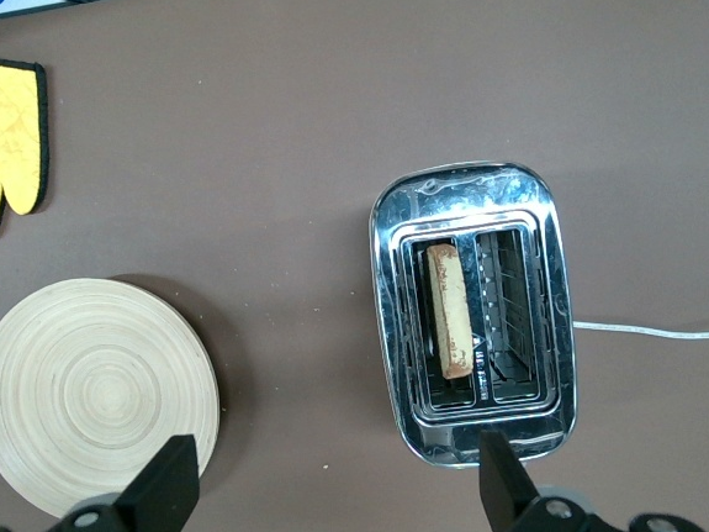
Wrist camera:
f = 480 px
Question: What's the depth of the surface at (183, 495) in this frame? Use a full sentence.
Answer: From where the picture was taken, the surface at (183, 495) is about 13.9 cm away.

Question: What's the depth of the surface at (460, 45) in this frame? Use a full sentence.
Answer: From where the picture was taken, the surface at (460, 45) is about 53.7 cm away.

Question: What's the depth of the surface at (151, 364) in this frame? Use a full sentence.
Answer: From where the picture was taken, the surface at (151, 364) is about 58.3 cm away.

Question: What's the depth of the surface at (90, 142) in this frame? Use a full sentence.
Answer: From where the picture was taken, the surface at (90, 142) is about 59.2 cm away.

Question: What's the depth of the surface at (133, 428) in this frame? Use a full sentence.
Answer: From where the picture was taken, the surface at (133, 428) is about 60.0 cm away.

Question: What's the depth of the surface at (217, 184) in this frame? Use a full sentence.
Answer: From where the picture was taken, the surface at (217, 184) is about 57.8 cm away.

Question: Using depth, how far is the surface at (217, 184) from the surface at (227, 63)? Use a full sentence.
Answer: The surface at (227, 63) lies at a distance from the surface at (217, 184) of about 14.3 cm.

